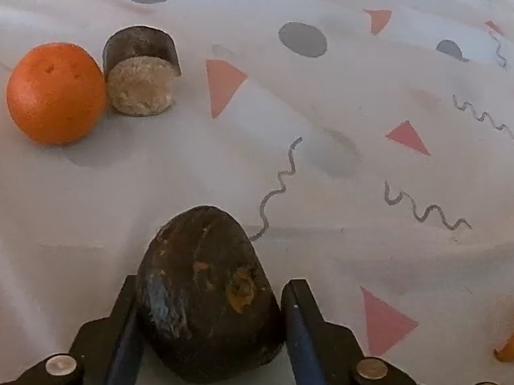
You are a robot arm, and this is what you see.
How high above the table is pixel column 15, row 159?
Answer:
0 millimetres.
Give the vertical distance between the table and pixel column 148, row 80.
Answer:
16 millimetres.
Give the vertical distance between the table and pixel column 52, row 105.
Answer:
20 millimetres.
